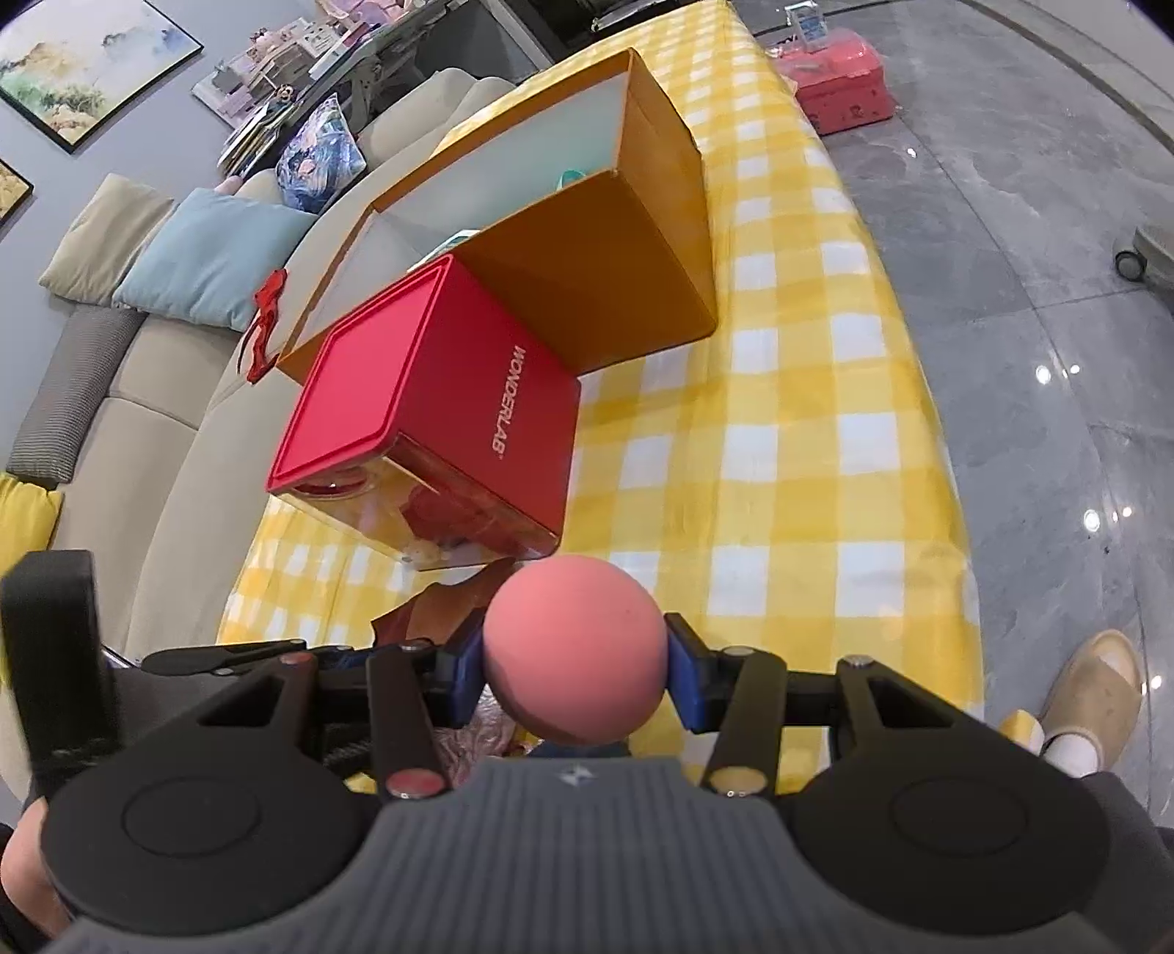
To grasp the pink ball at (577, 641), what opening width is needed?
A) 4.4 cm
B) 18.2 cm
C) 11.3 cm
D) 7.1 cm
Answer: A)
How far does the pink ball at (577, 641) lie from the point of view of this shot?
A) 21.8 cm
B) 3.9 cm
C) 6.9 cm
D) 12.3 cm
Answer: D)
